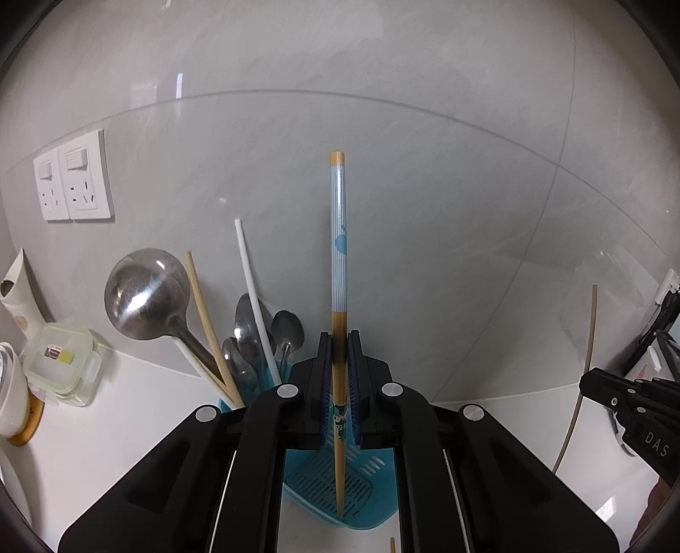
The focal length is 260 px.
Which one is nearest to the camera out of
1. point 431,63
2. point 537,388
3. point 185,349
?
point 431,63

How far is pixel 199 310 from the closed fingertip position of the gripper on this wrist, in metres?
0.092

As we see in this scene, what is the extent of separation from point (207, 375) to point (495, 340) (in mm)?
289

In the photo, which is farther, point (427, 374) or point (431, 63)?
point (427, 374)

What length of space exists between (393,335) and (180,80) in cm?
28.5

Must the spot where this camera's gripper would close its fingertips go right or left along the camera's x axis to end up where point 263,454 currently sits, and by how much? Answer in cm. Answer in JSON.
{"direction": "left", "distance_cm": 1.7}

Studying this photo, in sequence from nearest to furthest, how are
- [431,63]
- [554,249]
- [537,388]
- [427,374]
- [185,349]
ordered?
1. [431,63]
2. [185,349]
3. [554,249]
4. [427,374]
5. [537,388]

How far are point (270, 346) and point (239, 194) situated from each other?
0.402 ft

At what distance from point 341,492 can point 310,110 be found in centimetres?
25.2

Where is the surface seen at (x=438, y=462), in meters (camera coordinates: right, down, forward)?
(0.023, 0.042, 0.046)

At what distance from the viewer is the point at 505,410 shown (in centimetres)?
31.8

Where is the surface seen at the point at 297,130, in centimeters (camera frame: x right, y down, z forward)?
(-2.5, -9.4, 14.5)

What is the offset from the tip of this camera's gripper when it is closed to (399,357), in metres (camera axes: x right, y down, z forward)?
(0.068, 0.049, 0.138)

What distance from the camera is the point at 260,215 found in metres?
0.180

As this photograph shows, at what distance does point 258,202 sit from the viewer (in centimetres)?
17.5

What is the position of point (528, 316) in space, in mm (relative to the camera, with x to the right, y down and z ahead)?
(213, 41, 232)

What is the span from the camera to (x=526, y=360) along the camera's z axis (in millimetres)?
281

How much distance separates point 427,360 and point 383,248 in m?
0.154

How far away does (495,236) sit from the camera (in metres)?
0.181

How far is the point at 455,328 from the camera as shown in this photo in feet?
0.791

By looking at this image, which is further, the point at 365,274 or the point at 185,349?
the point at 365,274

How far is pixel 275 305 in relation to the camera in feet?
0.750

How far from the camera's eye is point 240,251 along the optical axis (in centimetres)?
18.7

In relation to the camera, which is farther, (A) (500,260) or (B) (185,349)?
(A) (500,260)

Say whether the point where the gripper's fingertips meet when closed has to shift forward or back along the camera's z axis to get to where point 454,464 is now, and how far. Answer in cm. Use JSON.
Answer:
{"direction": "back", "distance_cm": 7.5}

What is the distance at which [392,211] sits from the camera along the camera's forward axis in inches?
6.92

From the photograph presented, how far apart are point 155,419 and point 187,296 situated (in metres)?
0.248
